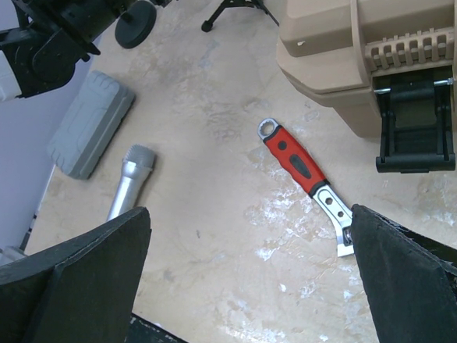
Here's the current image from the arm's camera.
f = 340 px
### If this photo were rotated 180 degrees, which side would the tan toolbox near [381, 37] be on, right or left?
Left

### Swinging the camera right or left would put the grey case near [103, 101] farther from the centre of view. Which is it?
Right

